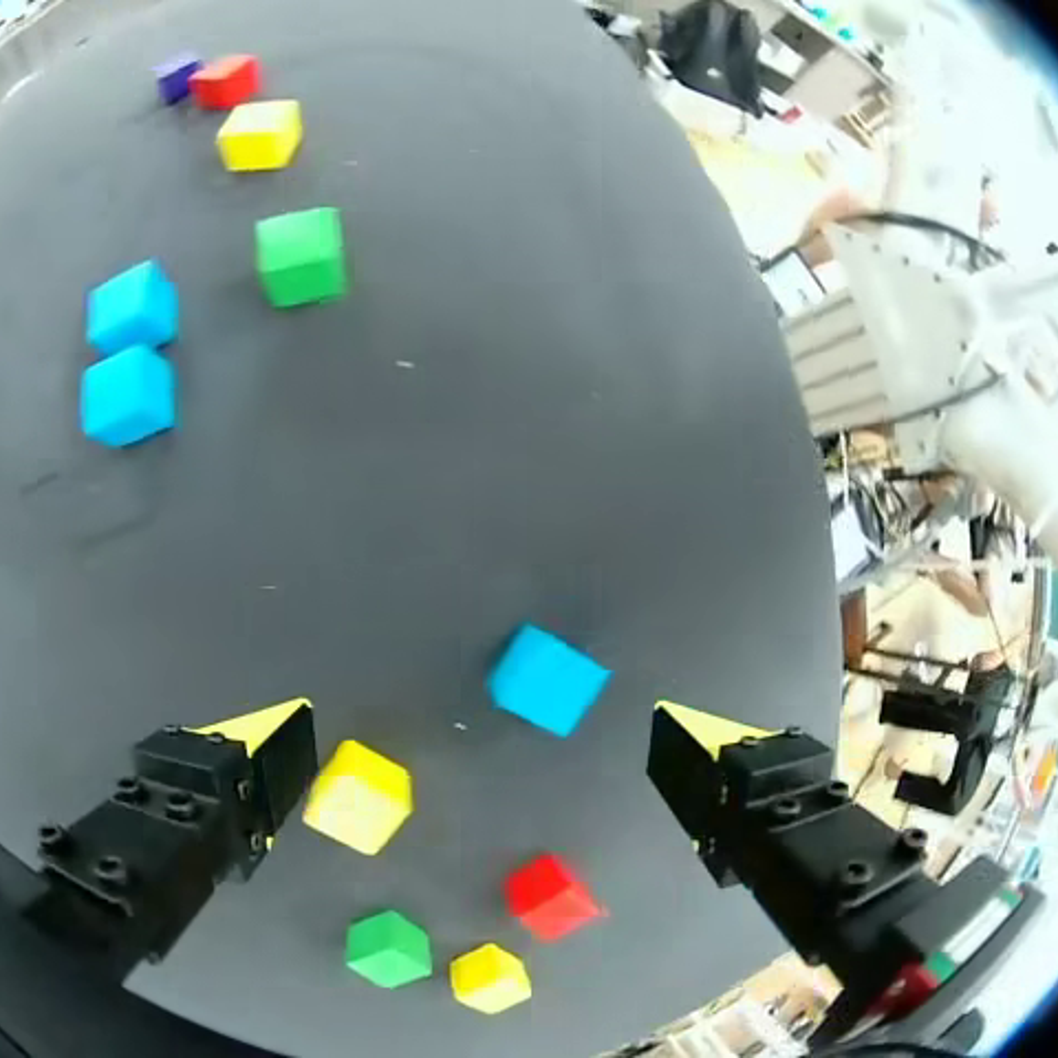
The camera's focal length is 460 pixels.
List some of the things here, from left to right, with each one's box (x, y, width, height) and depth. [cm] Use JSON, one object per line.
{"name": "blue cube", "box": [79, 346, 95, 101], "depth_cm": 13.3}
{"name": "blue cube", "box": [86, 260, 93, 95], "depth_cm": 13.2}
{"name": "green cube", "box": [256, 207, 92, 102], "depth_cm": 14.3}
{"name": "yellow cube", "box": [302, 741, 110, 114], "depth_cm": 14.6}
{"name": "blue cube", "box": [487, 624, 124, 112], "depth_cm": 15.7}
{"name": "red cube", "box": [505, 853, 101, 88], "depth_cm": 16.2}

